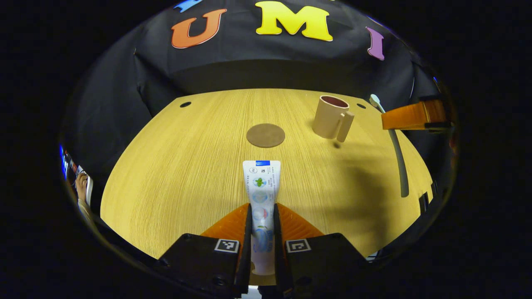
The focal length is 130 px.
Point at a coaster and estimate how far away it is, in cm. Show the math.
Location: (264, 135)
Edges: (246, 135), (284, 135)
Size in the image = 284 - 246 = 38 px
Physical size: about 9.0 cm
Distance from the camera = focal length * physical size / size in the image = 130 * 9.0 / 38 = 30.8 cm
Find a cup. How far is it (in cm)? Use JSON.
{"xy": [333, 119], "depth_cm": 26.7}
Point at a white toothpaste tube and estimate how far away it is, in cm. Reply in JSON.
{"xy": [261, 170], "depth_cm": 14.6}
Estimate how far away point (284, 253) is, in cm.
6.0
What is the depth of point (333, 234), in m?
0.070
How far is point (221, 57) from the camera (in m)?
0.396
